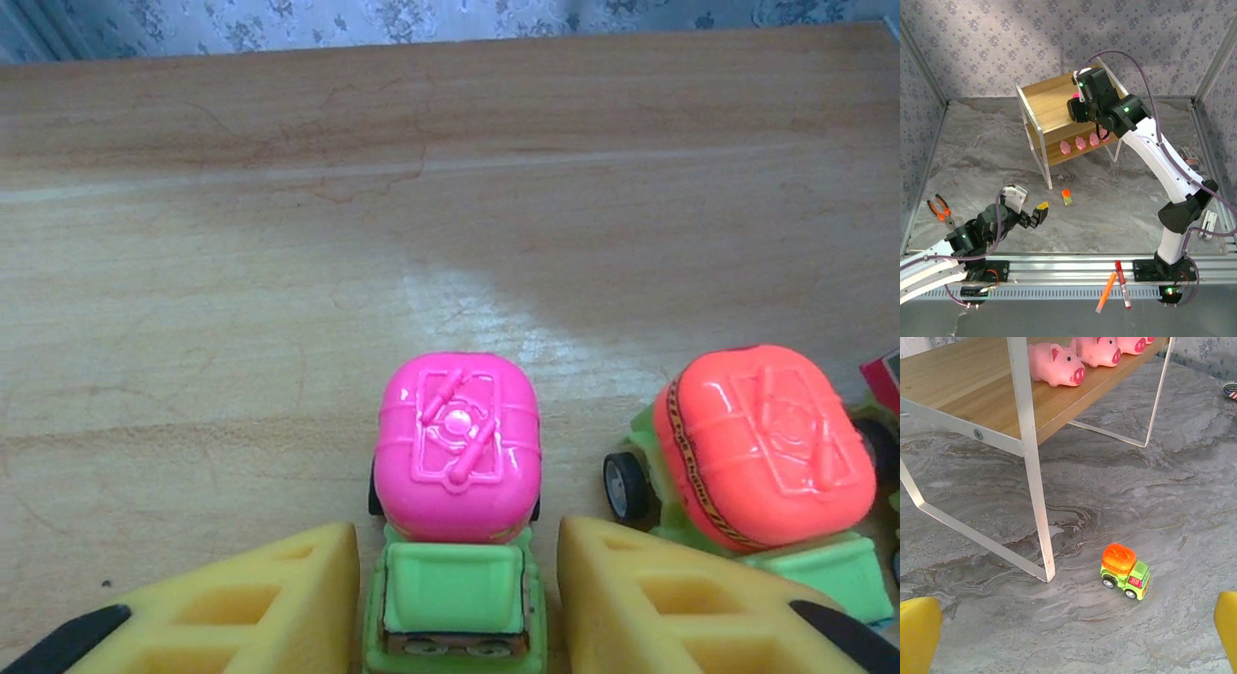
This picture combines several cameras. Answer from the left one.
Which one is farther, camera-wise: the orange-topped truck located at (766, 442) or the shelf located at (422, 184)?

shelf

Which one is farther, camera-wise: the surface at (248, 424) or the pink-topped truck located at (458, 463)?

surface at (248, 424)

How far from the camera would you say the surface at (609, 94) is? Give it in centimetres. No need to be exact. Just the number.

16

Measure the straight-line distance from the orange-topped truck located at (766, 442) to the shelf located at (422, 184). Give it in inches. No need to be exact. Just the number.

4

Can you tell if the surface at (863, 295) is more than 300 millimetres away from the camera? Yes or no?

No

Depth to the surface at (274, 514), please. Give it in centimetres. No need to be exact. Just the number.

11

